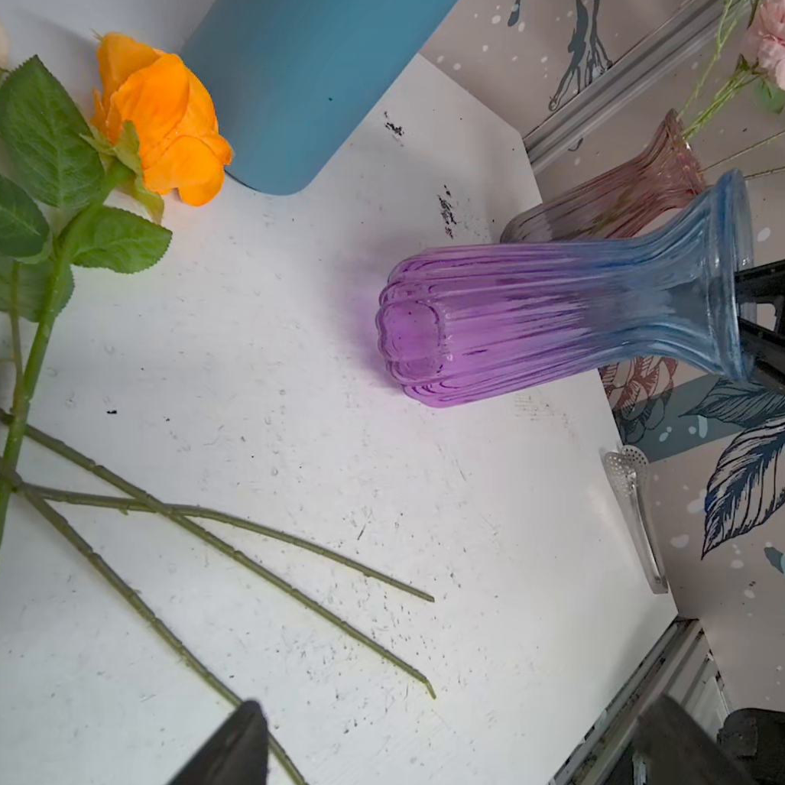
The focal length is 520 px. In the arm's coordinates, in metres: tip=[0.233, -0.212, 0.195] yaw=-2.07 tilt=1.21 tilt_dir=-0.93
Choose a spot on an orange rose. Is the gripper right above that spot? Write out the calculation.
Orange rose: at (159, 98)
Where the gripper would land: (91, 750)
Error right in the image ~ -0.073 m (measured in the arm's xy plane; from this camera angle, the point appears right of the landing spot)
Error up in the image ~ 0.254 m
Image right, in the arm's axes = (cos(yaw), sin(yaw)) = (cos(-2.07), sin(-2.07)) = (-0.479, -0.878)
Image up, in the arm's axes = (-sin(yaw), cos(yaw)) = (0.878, -0.479)
Move = error right * image right + error up * image up = -0.073 * (-0.479, -0.878) + 0.254 * (0.878, -0.479) = (0.258, -0.058) m
Goal = tip + move = (0.233, -0.212) + (0.258, -0.058) = (0.491, -0.270) m
Length of the move = sqrt(0.258**2 + (-0.058)**2) = 0.264 m
Lined up (within 0.02 m)? 0.264 >= 0.02, so no
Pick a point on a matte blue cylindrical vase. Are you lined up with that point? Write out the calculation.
Matte blue cylindrical vase: at (296, 50)
Where the gripper would land: (91, 750)
Error right in the image ~ -0.033 m (measured in the arm's xy plane; from this camera angle, the point appears right of the landing spot)
Error up in the image ~ 0.297 m
Image right, in the arm's axes = (cos(yaw), sin(yaw)) = (cos(-2.07), sin(-2.07)) = (-0.479, -0.878)
Image up, in the arm's axes = (-sin(yaw), cos(yaw)) = (0.878, -0.479)
Move = error right * image right + error up * image up = -0.033 * (-0.479, -0.878) + 0.297 * (0.878, -0.479) = (0.277, -0.113) m
Goal = tip + move = (0.233, -0.212) + (0.277, -0.113) = (0.510, -0.325) m
Length of the move = sqrt(0.277**2 + (-0.113)**2) = 0.299 m
Lined up (within 0.02 m)? 0.299 >= 0.02, so no
